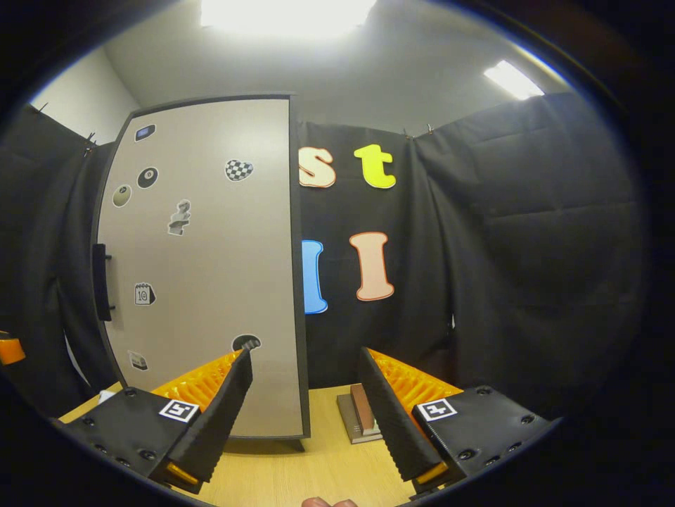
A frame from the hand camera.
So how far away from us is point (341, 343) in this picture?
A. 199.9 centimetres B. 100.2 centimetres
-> B. 100.2 centimetres
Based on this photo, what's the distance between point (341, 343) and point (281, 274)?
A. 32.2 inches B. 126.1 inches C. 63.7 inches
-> A. 32.2 inches
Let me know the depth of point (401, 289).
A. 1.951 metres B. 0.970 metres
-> B. 0.970 metres
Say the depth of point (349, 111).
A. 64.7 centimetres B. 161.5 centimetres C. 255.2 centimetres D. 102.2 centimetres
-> D. 102.2 centimetres
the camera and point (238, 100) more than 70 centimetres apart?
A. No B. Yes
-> A. No
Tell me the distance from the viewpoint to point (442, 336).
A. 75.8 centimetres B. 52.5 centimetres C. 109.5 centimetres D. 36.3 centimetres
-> A. 75.8 centimetres
